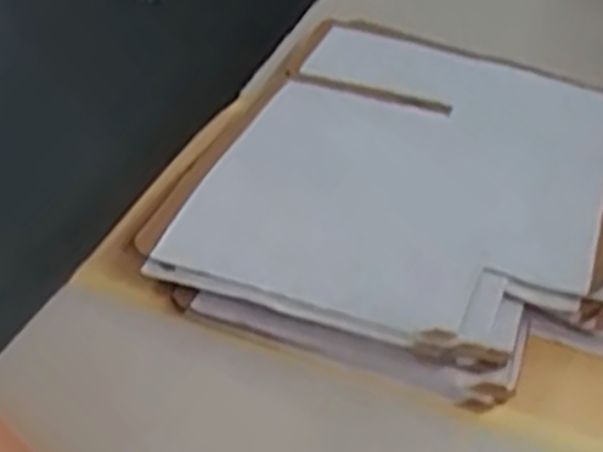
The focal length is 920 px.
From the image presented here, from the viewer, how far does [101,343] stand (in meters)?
0.397

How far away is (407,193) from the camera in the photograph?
0.452 metres

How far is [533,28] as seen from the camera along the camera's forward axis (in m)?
0.827

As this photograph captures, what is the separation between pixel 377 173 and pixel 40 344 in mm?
183

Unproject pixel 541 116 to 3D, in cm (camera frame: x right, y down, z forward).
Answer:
(13.0, -5.9, 49.3)

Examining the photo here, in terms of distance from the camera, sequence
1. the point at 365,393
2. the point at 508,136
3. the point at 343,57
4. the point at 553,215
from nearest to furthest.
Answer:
the point at 365,393 → the point at 553,215 → the point at 508,136 → the point at 343,57

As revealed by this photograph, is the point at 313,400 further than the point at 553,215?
No

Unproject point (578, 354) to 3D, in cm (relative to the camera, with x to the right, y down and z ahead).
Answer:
(11.9, 5.5, 39.4)

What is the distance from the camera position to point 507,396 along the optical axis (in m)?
0.367

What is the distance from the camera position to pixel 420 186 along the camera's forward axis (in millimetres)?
454

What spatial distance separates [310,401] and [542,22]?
1.814 ft

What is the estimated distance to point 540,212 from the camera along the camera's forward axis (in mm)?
426

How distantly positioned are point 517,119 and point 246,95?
0.154 metres

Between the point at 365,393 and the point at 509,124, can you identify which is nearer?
the point at 365,393

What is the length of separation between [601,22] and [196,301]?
47.2cm

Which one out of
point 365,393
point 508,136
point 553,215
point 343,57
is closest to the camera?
point 365,393

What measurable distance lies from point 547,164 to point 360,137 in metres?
0.097

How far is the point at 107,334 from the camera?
1.301 feet

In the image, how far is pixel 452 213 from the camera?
43.4cm

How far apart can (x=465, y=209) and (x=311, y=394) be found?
125 mm

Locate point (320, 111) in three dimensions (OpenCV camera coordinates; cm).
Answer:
(1.0, -6.2, 49.2)

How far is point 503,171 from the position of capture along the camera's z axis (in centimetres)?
45.2

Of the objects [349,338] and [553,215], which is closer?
[349,338]
